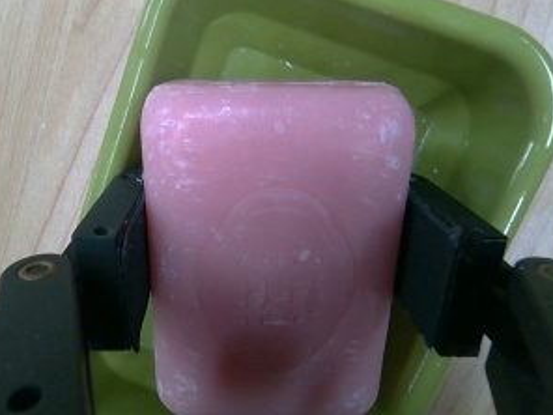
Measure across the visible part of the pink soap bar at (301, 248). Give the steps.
Real size ≈ 4.7 cm
Edge pixels: (150, 248), (397, 248)
Size in the image = 397 − 150 = 247 px
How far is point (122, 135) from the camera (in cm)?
8.2
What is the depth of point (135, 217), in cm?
7.6
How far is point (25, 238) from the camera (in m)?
0.135
